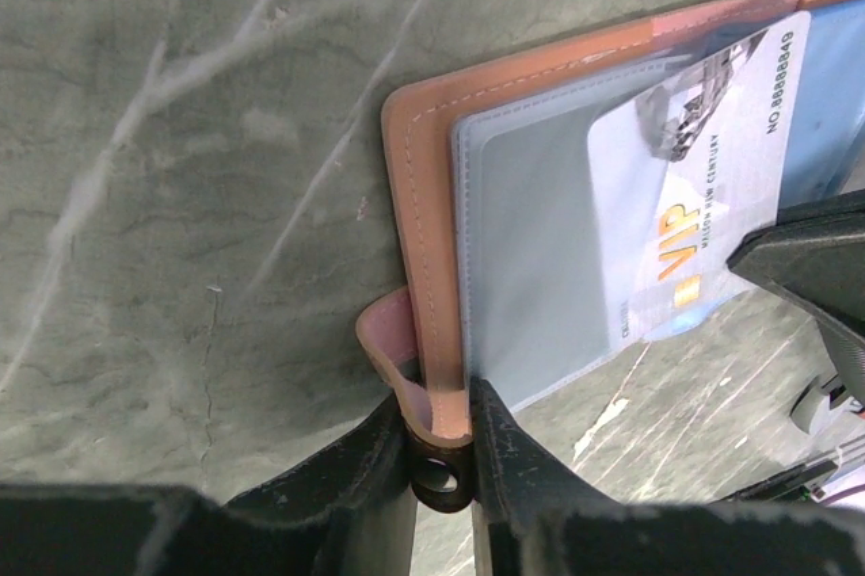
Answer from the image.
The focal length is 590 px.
Seen from the wrist camera, if a straight sideways move brings the gripper against the pale vip card at x=694, y=194, which side of the pale vip card at x=694, y=194, left or right, stays untouched?
(A) right
(B) left
Answer: A
A stop to keep the pale vip card at x=694, y=194 from being shoved away by the gripper should go on which side of the pale vip card at x=694, y=194, left or right, in the camera's view?
(A) left
(B) right
Answer: B
